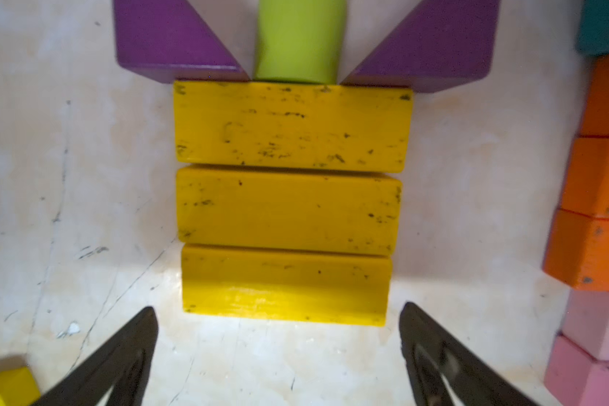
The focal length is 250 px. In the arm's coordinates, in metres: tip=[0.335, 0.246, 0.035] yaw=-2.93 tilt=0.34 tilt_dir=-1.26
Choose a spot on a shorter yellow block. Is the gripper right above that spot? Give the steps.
Shorter yellow block: at (236, 282)
Going straight down, the gripper lands at: (273, 310)
Offset right in the picture ≈ -0.015 m
Offset up in the picture ≈ 0.011 m
Picture right, in the arm's axes = (cos(yaw), sin(yaw)) = (cos(-2.93), sin(-2.93)) = (-0.978, -0.210)
Picture up, in the arm's axes = (-sin(yaw), cos(yaw)) = (0.210, -0.978)
Move = offset right * picture right + offset up * picture up = -0.015 * (-0.978, -0.210) + 0.011 * (0.210, -0.978) = (0.017, -0.008) m
Goal = tip + move = (0.335, 0.246) + (0.017, -0.008) = (0.352, 0.238) m
Length of the move = sqrt(0.017^2 + (-0.008)^2) = 0.019 m
Lined up (within 0.02 m)? 0.019 < 0.02, so yes
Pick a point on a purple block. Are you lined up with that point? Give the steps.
Purple block: at (435, 54)
Going straight down, the gripper lands at: (273, 310)
Offset right in the picture ≈ 0.050 m
Offset up in the picture ≈ 0.090 m
Picture right, in the arm's axes = (cos(yaw), sin(yaw)) = (cos(-2.93), sin(-2.93)) = (-0.978, -0.210)
Picture up, in the arm's axes = (-sin(yaw), cos(yaw)) = (0.210, -0.978)
Move = offset right * picture right + offset up * picture up = 0.050 * (-0.978, -0.210) + 0.090 * (0.210, -0.978) = (-0.030, -0.099) m
Goal = tip + move = (0.335, 0.246) + (-0.030, -0.099) = (0.305, 0.147) m
Length of the move = sqrt((-0.030)^2 + (-0.099)^2) = 0.103 m
Lined up (within 0.02 m)? 0.103 >= 0.02, so no
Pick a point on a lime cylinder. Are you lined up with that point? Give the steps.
Lime cylinder: at (301, 6)
Going straight down, the gripper lands at: (273, 310)
Offset right in the picture ≈ 0.009 m
Offset up in the picture ≈ 0.110 m
Picture right, in the arm's axes = (cos(yaw), sin(yaw)) = (cos(-2.93), sin(-2.93)) = (-0.978, -0.210)
Picture up, in the arm's axes = (-sin(yaw), cos(yaw)) = (0.210, -0.978)
Move = offset right * picture right + offset up * picture up = 0.009 * (-0.978, -0.210) + 0.110 * (0.210, -0.978) = (0.014, -0.109) m
Goal = tip + move = (0.335, 0.246) + (0.014, -0.109) = (0.349, 0.137) m
Length of the move = sqrt(0.014^2 + (-0.109)^2) = 0.110 m
Lined up (within 0.02 m)? 0.110 >= 0.02, so no
